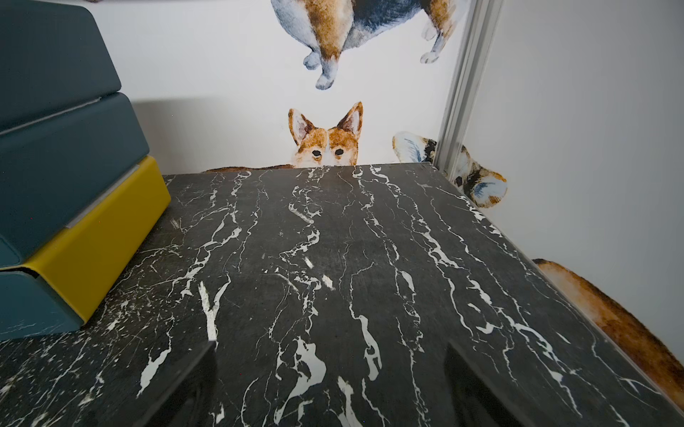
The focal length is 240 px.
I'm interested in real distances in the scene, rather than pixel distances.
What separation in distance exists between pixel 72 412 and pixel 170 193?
30.0 cm

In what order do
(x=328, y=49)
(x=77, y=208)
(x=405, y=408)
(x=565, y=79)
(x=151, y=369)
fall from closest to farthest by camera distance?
(x=405, y=408), (x=151, y=369), (x=77, y=208), (x=565, y=79), (x=328, y=49)

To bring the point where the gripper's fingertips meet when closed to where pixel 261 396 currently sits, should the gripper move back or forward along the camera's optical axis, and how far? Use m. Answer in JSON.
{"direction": "forward", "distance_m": 0.081}

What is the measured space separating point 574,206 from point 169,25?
613 mm

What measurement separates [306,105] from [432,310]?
0.387 m

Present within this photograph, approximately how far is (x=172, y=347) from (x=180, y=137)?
15.26 inches

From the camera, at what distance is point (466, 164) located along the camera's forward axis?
0.471 metres

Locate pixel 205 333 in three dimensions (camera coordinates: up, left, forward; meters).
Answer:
(-0.098, 0.114, 0.215)

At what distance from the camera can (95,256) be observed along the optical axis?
0.759 ft

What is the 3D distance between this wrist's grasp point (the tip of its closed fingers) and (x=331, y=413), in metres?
0.108

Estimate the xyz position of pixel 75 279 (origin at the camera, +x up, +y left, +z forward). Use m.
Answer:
(-0.052, 0.224, 0.209)

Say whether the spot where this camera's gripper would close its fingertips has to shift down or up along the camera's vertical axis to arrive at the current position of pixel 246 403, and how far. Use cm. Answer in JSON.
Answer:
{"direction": "down", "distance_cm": 7.6}

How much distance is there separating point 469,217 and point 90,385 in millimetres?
432

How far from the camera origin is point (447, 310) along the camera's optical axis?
0.231m

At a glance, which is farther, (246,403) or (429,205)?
(429,205)

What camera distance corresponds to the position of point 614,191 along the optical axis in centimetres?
25.0

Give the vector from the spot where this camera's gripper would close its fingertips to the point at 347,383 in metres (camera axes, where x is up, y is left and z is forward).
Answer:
(-0.069, -0.011, 0.088)

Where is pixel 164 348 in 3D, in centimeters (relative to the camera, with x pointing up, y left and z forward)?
(-10.6, 14.4, 20.4)

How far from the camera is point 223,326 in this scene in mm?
220

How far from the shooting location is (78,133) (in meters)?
0.226

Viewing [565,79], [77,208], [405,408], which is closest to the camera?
[405,408]

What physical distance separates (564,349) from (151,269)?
41.4 cm

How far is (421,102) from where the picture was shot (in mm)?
472

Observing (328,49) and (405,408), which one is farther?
(328,49)

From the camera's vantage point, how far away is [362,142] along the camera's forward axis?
500 mm

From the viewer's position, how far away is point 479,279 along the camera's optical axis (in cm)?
25.8
